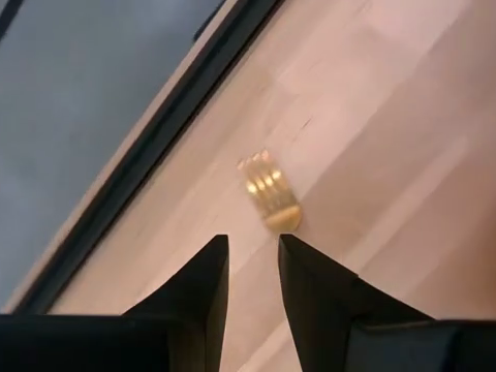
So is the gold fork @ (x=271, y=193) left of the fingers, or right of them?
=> right
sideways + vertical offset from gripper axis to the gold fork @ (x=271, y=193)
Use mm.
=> right 25 mm and down 29 mm
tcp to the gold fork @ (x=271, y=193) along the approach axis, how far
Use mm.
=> 126 mm
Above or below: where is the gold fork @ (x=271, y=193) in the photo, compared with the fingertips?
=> above
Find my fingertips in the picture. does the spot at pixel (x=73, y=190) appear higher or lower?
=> higher
